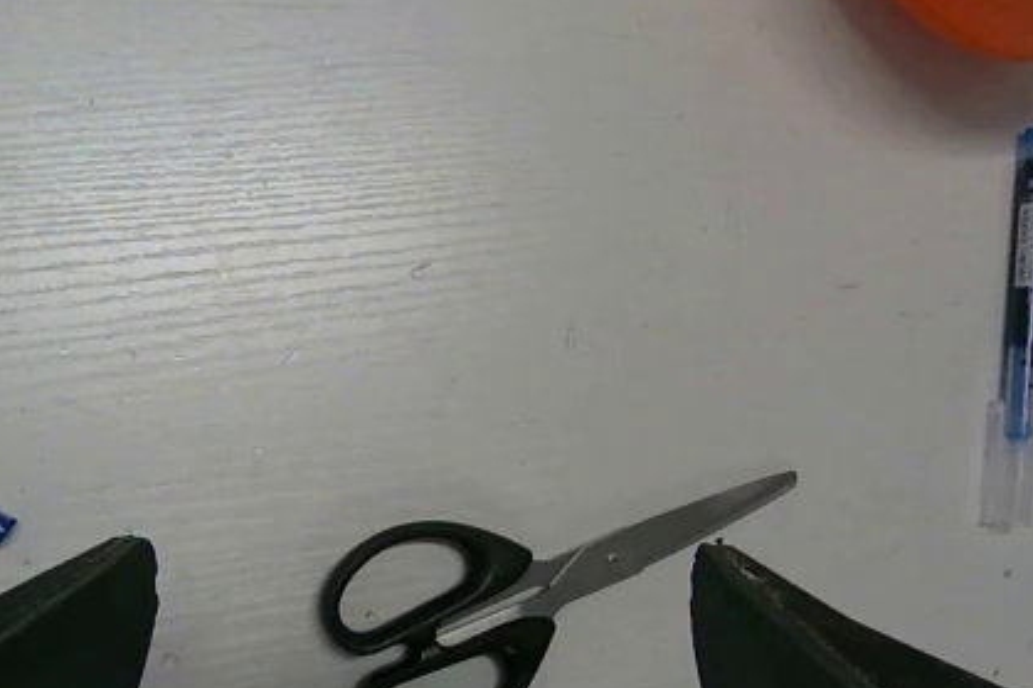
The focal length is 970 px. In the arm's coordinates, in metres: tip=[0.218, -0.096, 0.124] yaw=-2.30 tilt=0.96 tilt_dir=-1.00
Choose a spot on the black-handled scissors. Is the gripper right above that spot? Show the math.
Black-handled scissors: at (496, 617)
Going straight down, the gripper lands at: (280, 530)
Offset right in the image ≈ 0.060 m
Offset up in the image ≈ -0.025 m
Image right, in the arm's axes = (cos(yaw), sin(yaw)) = (cos(-2.30), sin(-2.30)) = (-0.666, -0.746)
Image up, in the arm's axes = (-sin(yaw), cos(yaw)) = (0.746, -0.666)
Move = offset right × image right + offset up × image up = 0.060 × (-0.666, -0.746) + (-0.025) × (0.746, -0.666) = (-0.059, -0.028) m
New position = tip + move = (0.218, -0.096) + (-0.059, -0.028) = (0.159, -0.124) m
Distance to move = √((-0.059)² + (-0.028)²) = 0.065 m
Lined up (within 0.02 m)? 0.065 ≥ 0.02, so no
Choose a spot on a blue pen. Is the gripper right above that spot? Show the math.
Blue pen: at (1009, 415)
Going straight down, the gripper lands at: (280, 530)
Offset right in the image ≈ 0.255 m
Offset up in the image ≈ 0.037 m
Image right, in the arm's axes = (cos(yaw), sin(yaw)) = (cos(-2.30), sin(-2.30)) = (-0.666, -0.746)
Image up, in the arm's axes = (-sin(yaw), cos(yaw)) = (0.746, -0.666)
Move = offset right × image right + offset up × image up = 0.255 × (-0.666, -0.746) + 0.037 × (0.746, -0.666) = (-0.142, -0.215) m
New position = tip + move = (0.218, -0.096) + (-0.142, -0.215) = (0.076, -0.311) m
Distance to move = √((-0.142)² + (-0.215)²) = 0.258 m
Lined up (within 0.02 m)? 0.258 ≥ 0.02, so no
